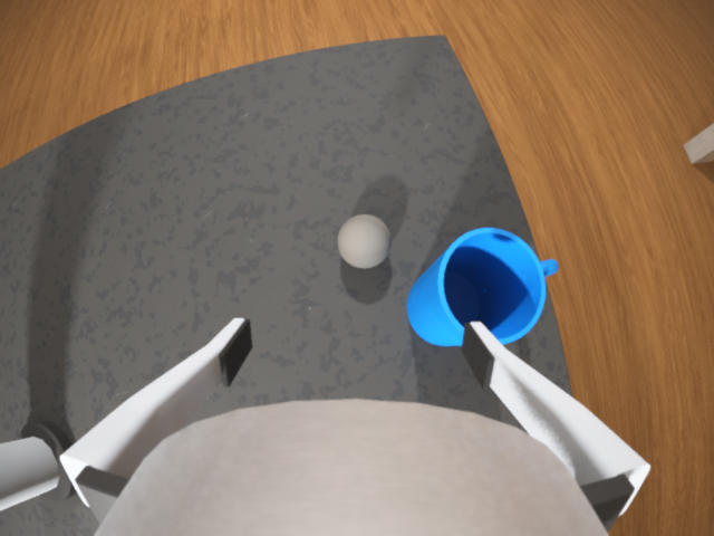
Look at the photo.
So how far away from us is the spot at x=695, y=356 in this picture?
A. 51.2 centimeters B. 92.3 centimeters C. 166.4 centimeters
B. 92.3 centimeters
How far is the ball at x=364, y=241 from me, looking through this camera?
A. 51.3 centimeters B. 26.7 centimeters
B. 26.7 centimeters
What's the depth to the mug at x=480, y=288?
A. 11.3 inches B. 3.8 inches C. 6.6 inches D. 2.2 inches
A. 11.3 inches
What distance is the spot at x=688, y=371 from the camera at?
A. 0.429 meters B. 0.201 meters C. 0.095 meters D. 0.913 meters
D. 0.913 meters
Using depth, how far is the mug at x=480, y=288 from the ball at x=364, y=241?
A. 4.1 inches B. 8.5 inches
A. 4.1 inches
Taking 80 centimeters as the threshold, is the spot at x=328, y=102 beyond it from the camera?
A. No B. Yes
A. No
